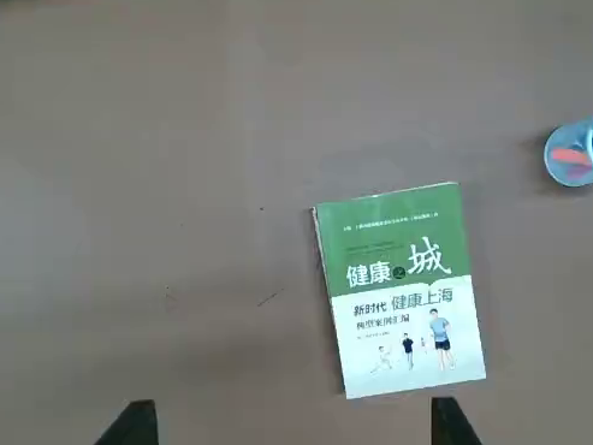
Query: What distance separates pixel (203, 284) from the camera? In m, please.
Result: 0.600
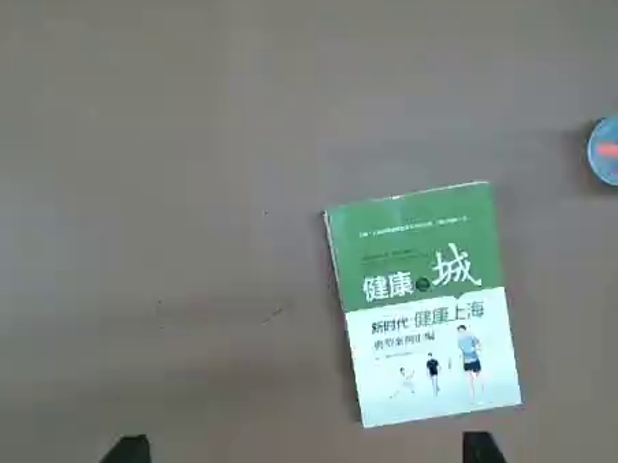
Query: What distance separates pixel (394, 163) from the camera? In m, please.
Result: 0.597
